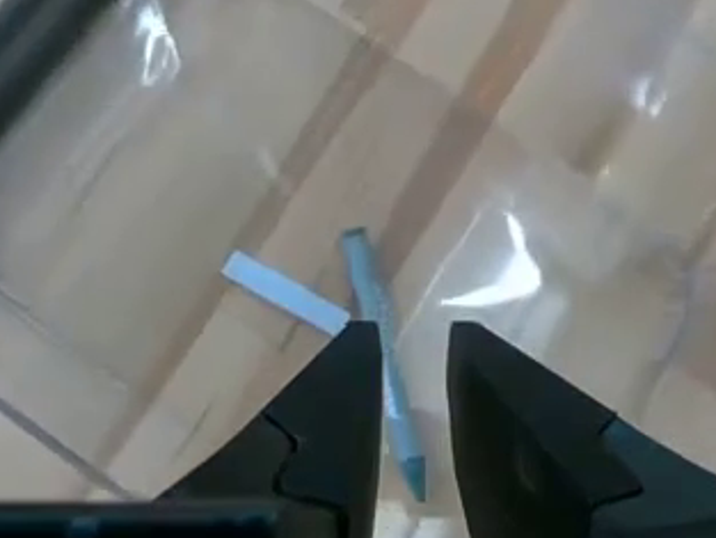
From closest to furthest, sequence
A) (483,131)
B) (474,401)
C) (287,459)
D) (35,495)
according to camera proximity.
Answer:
(287,459) < (474,401) < (35,495) < (483,131)

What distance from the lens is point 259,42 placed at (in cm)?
26.4

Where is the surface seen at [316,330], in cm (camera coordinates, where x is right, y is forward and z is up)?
(-1.4, 24.7, -2.0)

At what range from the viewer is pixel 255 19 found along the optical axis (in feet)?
0.87

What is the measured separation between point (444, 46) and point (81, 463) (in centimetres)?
18.9

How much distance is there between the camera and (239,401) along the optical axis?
0.792ft

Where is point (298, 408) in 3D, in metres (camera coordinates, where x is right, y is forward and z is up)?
(-0.006, 0.077, -0.014)

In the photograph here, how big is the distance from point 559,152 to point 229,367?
138 mm

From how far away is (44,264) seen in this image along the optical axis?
0.24 m

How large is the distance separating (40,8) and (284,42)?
0.08 meters

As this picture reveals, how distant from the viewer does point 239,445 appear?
70mm

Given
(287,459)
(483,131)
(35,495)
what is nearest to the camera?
(287,459)

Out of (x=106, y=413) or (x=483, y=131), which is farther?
(x=483, y=131)

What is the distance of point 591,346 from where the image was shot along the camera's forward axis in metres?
0.25

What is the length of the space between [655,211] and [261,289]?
0.14 meters

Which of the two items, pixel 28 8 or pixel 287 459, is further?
pixel 28 8

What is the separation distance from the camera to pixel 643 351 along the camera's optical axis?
0.838 feet

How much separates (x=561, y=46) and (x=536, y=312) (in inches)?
3.96

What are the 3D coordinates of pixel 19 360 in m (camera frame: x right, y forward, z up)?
(-0.108, 0.238, -0.029)

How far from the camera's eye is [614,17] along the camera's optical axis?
277 millimetres

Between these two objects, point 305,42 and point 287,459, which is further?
point 305,42

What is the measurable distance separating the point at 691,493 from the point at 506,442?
0.82 inches

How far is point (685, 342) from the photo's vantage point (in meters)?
0.26
